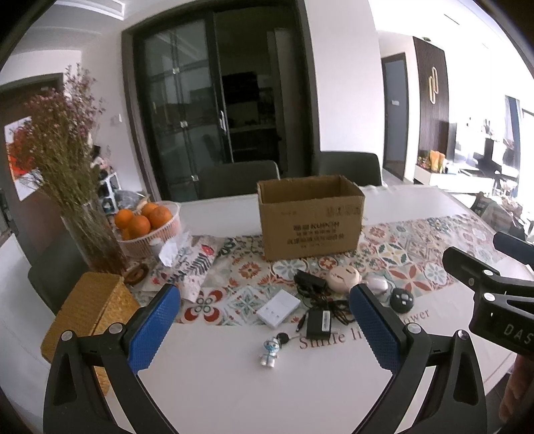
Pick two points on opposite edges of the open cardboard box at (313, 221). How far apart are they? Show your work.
True size ~ 21.1 cm
Edge pixels: (308, 176), (318, 257)
Apparent size = sqrt((318 - 308)**2 + (257 - 176)**2) = 82 px
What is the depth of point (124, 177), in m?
1.594
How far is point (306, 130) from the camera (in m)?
1.602
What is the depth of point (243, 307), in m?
0.384
